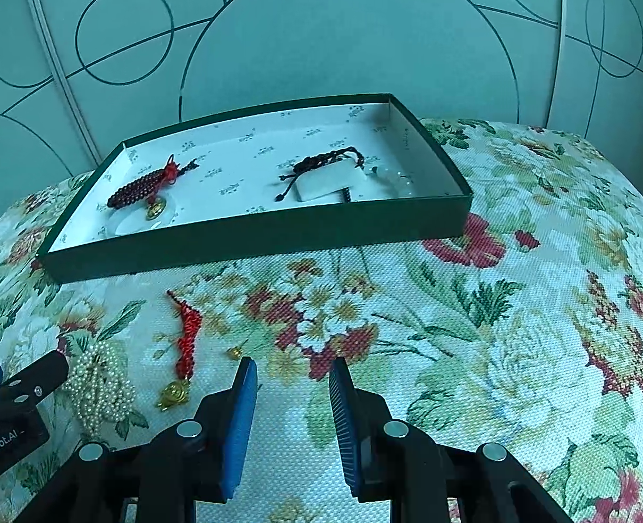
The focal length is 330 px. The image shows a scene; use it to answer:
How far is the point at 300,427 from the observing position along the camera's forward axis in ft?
0.446

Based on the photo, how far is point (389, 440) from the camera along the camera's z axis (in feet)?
0.238

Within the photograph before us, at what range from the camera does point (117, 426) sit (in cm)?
13.5

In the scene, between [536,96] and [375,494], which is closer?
[375,494]

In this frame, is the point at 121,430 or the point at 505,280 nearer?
the point at 121,430

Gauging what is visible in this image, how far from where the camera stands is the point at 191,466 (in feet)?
0.206

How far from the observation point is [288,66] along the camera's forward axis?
0.361 metres

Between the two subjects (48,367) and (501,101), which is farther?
(501,101)

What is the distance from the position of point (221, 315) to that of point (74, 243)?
0.623ft

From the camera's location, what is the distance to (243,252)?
0.212m

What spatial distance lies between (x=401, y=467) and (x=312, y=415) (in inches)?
3.28

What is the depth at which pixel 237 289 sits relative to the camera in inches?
7.82

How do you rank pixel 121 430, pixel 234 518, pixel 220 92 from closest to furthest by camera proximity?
pixel 234 518 < pixel 121 430 < pixel 220 92

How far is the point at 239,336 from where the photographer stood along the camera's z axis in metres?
0.173

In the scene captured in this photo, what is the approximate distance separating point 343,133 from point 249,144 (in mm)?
103

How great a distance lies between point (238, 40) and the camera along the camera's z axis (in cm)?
33.0

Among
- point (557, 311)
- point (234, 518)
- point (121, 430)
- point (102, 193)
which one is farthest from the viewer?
point (102, 193)

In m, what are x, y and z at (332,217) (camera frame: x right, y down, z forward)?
(0.007, -0.026, 0.196)

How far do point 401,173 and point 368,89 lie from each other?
0.187 m

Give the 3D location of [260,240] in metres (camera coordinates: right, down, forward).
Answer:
(-0.038, -0.013, 0.205)

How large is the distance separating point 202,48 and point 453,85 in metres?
0.333

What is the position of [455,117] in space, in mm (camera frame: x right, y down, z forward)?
(195, -209, 414)

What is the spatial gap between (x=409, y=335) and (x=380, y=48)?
359 mm
